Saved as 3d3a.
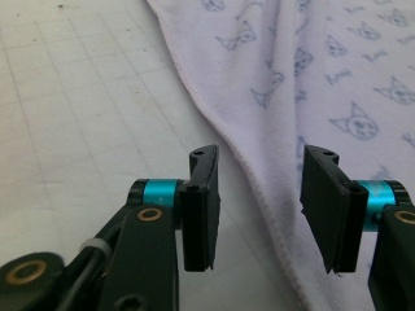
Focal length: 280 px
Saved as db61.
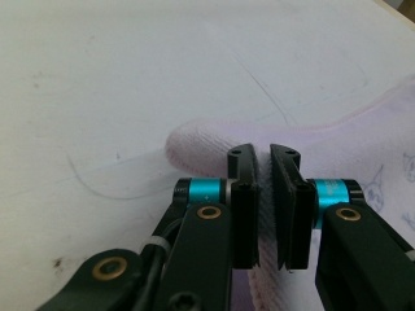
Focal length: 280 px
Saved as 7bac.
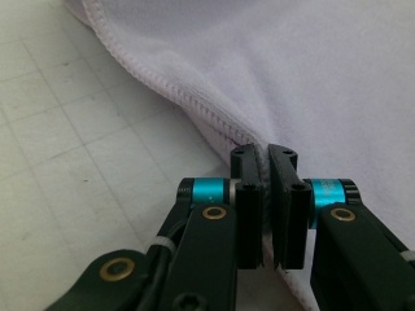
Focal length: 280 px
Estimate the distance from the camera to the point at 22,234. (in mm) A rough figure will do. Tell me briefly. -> Maybe 98 mm.
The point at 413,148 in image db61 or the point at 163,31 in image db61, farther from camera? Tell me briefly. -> The point at 163,31 in image db61.
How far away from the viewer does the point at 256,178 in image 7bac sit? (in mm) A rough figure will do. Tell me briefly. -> Close to 80 mm.
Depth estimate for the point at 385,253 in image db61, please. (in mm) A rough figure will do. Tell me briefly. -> Roughly 55 mm.
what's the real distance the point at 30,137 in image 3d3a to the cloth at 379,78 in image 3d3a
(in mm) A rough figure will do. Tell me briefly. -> Just about 212 mm.
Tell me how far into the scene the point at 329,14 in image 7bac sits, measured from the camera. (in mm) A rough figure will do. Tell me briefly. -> 195 mm.
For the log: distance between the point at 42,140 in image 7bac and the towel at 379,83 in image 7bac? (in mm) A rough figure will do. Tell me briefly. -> Close to 184 mm.
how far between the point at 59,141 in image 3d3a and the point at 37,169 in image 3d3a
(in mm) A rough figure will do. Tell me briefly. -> 16 mm or so.
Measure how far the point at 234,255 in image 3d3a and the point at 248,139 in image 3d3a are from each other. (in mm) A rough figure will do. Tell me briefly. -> ~51 mm
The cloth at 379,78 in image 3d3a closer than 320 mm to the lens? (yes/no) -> yes
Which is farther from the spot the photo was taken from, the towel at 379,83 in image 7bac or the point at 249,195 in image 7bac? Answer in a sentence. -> It's the towel at 379,83 in image 7bac.
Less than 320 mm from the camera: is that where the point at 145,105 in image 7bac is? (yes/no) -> yes
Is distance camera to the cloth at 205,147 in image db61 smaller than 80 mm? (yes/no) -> no
